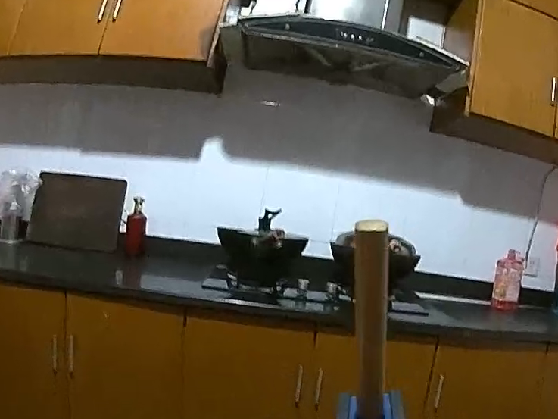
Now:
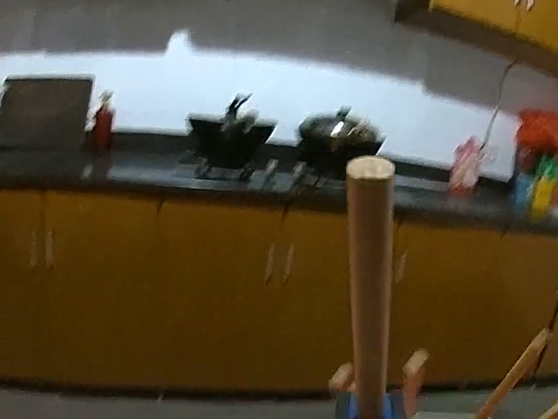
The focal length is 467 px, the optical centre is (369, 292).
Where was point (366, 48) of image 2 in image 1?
[402, 159]
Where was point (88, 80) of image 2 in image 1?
[121, 183]
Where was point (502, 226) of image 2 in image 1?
[545, 342]
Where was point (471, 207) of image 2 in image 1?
[513, 324]
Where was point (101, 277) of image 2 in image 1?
[122, 387]
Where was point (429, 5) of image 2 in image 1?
[464, 111]
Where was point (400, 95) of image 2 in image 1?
[438, 208]
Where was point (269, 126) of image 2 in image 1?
[302, 240]
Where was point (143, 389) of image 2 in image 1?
out of view
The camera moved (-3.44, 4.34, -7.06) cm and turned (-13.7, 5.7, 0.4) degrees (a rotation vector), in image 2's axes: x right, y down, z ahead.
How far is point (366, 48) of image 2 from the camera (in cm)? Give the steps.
In image 1: (402, 159)
Lens distortion: too large to triangulate
Estimated depth ≈ 177.3 cm
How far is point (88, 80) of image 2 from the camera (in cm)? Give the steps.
In image 1: (121, 183)
Lens distortion: too large to triangulate
Estimated depth ≈ 143.7 cm
